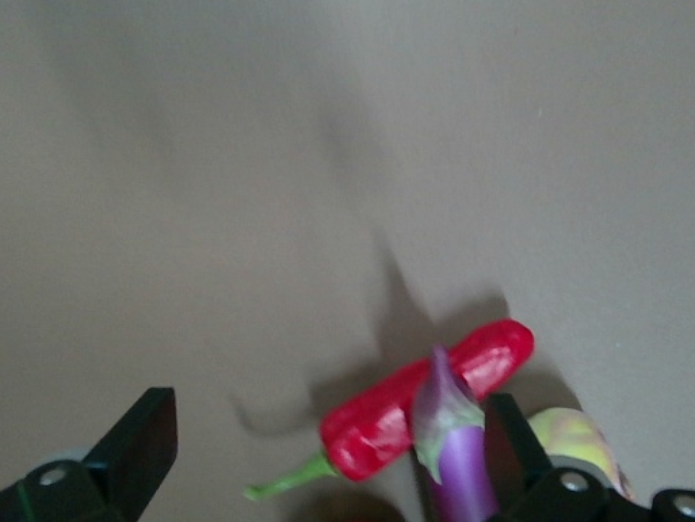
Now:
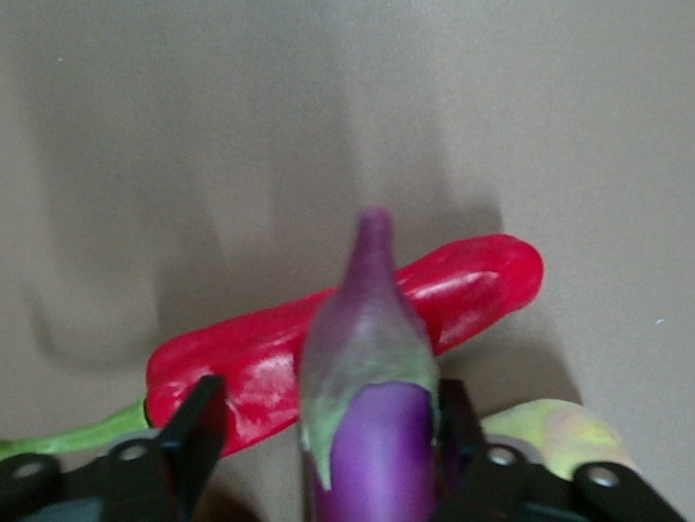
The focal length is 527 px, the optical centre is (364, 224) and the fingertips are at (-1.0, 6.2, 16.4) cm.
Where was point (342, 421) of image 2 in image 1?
[442, 450]
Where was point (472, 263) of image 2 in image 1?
[492, 342]
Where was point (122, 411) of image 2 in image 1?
[310, 459]
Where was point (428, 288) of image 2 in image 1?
[470, 361]
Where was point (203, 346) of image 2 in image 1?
[350, 416]
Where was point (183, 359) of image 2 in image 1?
[340, 426]
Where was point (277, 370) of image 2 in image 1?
[394, 422]
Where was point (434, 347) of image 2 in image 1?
[480, 402]
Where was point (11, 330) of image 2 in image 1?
[225, 419]
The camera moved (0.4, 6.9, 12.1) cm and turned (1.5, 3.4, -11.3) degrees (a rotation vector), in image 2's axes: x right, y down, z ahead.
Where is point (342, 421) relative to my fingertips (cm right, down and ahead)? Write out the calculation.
Same point in image 1: (442, 450)
Lens distortion: small
Corrected for the turn = (442, 450) rotated by (-1.5, -3.4, 11.3) degrees = (364, 473)
Disparity in y = 473 - 421 = 52 px
Pixels from centre = 473 - 224 = 249 px
Depth = (focal length * move down - pixels from centre * move ahead) / disparity = (527 * 6.9 - 249 * 12.1) / 52 = (3636.3 - 3012.9) / 52 = 623.4 / 52 = 12.0 cm
Right of the camera = (x - centre x) * depth / focal length = (342 - 364) * 12.0 / 527 = -0.5 cm
Down from the camera = (y - centre y) * depth / focal length = (421 - 224) * 12.0 / 527 = 4.5 cm
From the fingertips = (right, down, depth) - fingertips = (-0.5, 4.5, 12.0) - (-1.0, 6.2, 16.4) = (0.5, -1.7, -4.4) cm
Is that point where the fingertips would close? no
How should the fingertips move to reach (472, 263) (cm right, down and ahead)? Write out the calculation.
Same point in image 1: (492, 342)
Lens distortion: small
Corrected for the turn = (492, 342) rotated by (-1.5, -3.4, 11.3) degrees = (434, 375)
Disparity in y = 375 - 263 = 112 px
Pixels from centre = 375 - 224 = 151 px
Depth = (focal length * move down - pixels from centre * move ahead) / disparity = (527 * 6.9 - 151 * 12.1) / 112 = (3636.3 - 1827.1) / 112 = 1809.2 / 112 = 16.2 cm
Right of the camera = (x - centre x) * depth / focal length = (472 - 364) * 16.2 / 527 = 3.3 cm
Down from the camera = (y - centre y) * depth / focal length = (263 - 224) * 16.2 / 527 = 1.2 cm
From the fingertips = (right, down, depth) - fingertips = (3.3, 1.2, 16.2) - (-1.0, 6.2, 16.4) = (4.3, -5.0, -0.2) cm
Is that point where the fingertips would close? no
